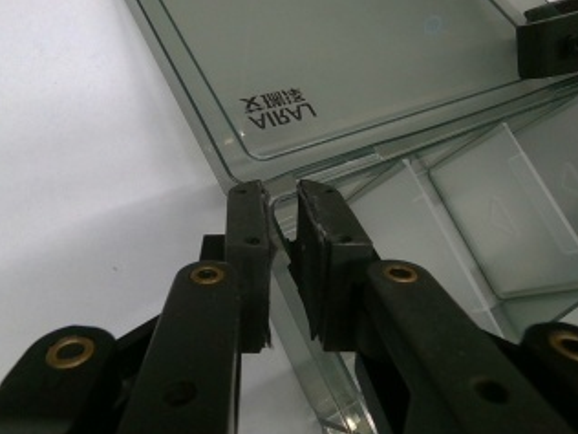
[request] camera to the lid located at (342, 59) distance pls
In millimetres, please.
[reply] The camera is 181 millimetres from the lid located at (342, 59).
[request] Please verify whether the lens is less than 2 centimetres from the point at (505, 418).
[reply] No
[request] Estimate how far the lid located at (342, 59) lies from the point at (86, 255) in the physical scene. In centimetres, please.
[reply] approx 13.5 centimetres
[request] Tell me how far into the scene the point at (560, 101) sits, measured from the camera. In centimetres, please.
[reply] Roughly 16.8 centimetres from the viewpoint.
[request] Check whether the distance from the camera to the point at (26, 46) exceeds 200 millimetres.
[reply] No
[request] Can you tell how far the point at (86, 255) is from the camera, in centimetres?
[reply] Approximately 12.2 centimetres.
